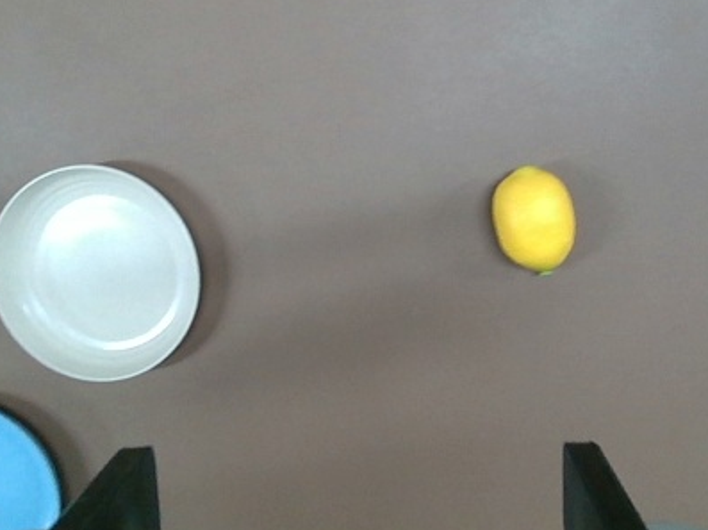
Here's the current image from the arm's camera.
At the same distance, could all of the lemon be captured in a frame sized to just contain the plate at pixel <91, 263>?
[a] yes
[b] no
-> [a]
If a slot were just wide enough for the lemon to pass through, could the plate at pixel <91, 263> pass through it too?
[a] yes
[b] no
-> [b]
